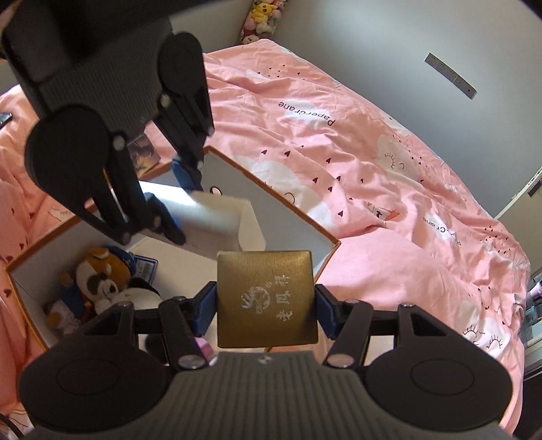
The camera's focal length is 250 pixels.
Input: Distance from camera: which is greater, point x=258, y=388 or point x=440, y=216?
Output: Point x=440, y=216
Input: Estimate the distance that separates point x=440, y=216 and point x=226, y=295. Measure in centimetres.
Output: 64.5 cm
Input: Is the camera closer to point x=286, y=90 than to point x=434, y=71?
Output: Yep
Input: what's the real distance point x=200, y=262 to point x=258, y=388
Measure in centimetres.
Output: 27.8 cm
